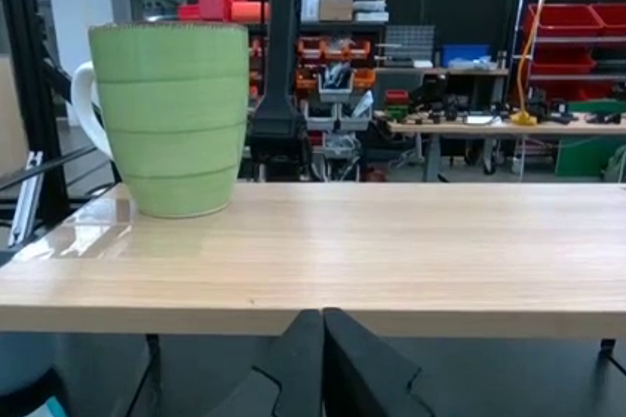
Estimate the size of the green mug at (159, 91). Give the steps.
Real size ~ 10.6 cm
Endpoints: (156, 215), (161, 24)
Size in the image = sqrt((161 - 156)**2 + (215 - 24)**2) = 191 px
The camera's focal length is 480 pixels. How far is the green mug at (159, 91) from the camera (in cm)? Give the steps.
Depth = focal length * real size / size in the image = 480 * 10.6 / 191 = 26.6 cm
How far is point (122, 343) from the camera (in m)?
0.45
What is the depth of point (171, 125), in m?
0.26
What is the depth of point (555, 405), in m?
0.36
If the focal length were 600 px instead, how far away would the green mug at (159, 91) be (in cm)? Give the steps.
Depth = focal length * real size / size in the image = 600 * 10.6 / 191 = 33.3 cm
